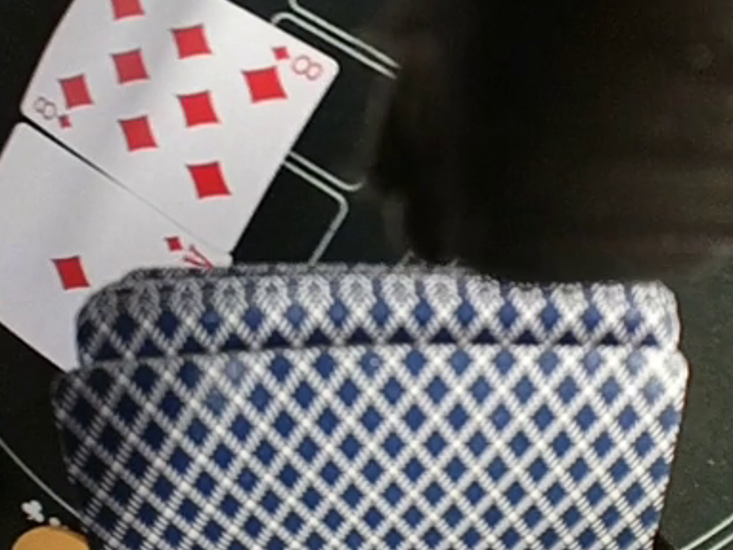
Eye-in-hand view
| the top card at (173,89) aperture needed | 0.061 meters. |
| the top card at (173,89) camera depth | 0.178 meters. |
